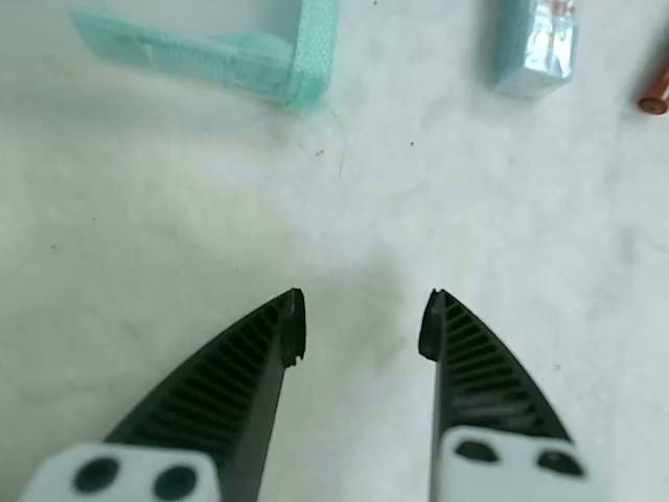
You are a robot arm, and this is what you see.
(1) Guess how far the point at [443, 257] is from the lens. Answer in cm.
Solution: 18.0
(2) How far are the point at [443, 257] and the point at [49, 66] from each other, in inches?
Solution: 6.0
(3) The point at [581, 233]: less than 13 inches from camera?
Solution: yes
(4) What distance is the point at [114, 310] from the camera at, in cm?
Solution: 15.9
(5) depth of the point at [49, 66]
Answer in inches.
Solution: 6.3
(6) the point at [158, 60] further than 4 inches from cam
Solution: yes
